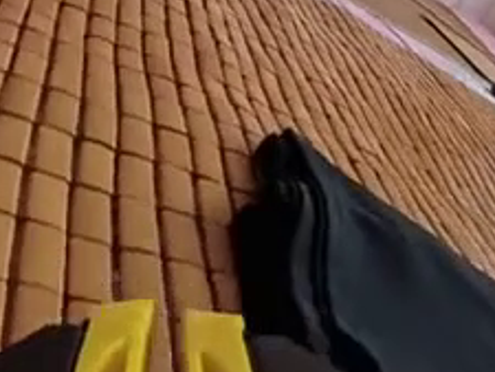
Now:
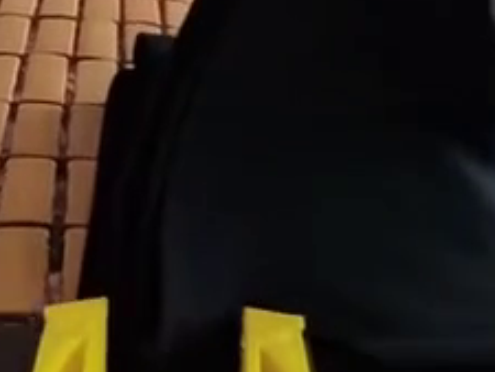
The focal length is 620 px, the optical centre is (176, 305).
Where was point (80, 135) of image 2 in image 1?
[215, 253]
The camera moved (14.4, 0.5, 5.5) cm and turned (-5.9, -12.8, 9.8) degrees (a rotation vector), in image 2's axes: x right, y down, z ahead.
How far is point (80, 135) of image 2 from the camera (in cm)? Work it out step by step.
Same point in image 1: (215, 253)
Lens distortion: small
Corrected for the turn = (215, 253) rotated by (5.9, 12.8, -9.8) degrees = (344, 166)
Shift in x = 344 - 80 = 264 px
Pixels from centre = 344 - 176 = 168 px
Depth = (focal length × move right - pixels from centre × move ahead) / shift = (620 × 14.4 - 168 × 5.5) / 264 = (8928 - 924) / 264 = 8004 / 264 = 30.3 cm
